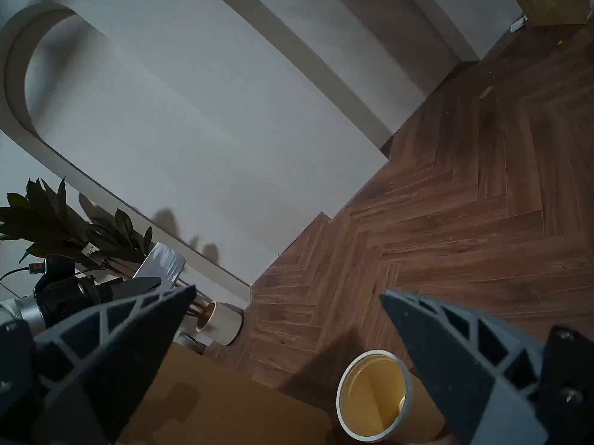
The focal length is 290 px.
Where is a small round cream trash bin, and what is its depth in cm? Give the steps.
Position in the image: (383, 403)
Opposite edges: (353, 360), (406, 442)
Apparent size = sqrt((406 - 353)^2 + (442 - 360)^2) = 98 px
Physical size ≈ 22.1 cm
Distance from the camera = focal length * physical size / apparent size = 290 * 22.1 / 98 = 65.4 cm
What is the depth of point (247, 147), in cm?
156.4
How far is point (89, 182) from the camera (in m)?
1.690
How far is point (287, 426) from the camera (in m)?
0.758
